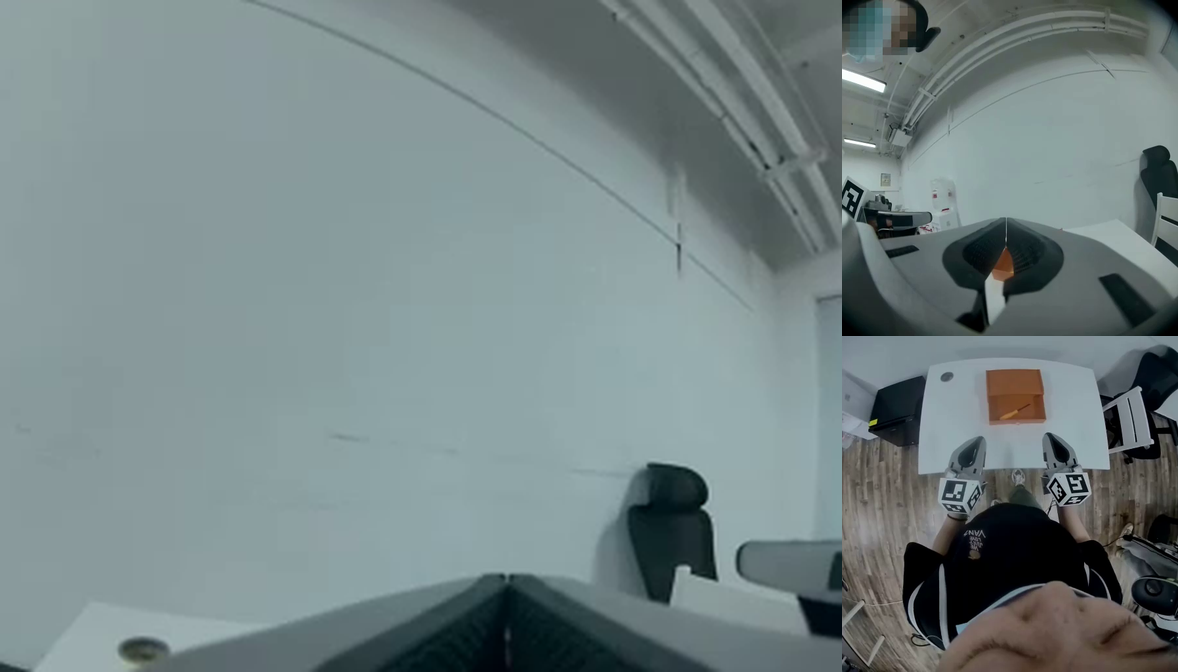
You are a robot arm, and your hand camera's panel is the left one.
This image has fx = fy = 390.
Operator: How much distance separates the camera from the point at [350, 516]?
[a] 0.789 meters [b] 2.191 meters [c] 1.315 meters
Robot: a
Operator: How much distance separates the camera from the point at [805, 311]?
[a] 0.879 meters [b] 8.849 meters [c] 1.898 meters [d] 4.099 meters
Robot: c
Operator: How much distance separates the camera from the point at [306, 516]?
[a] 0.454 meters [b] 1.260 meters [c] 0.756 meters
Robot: c
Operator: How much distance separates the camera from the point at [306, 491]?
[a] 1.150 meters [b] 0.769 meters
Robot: b
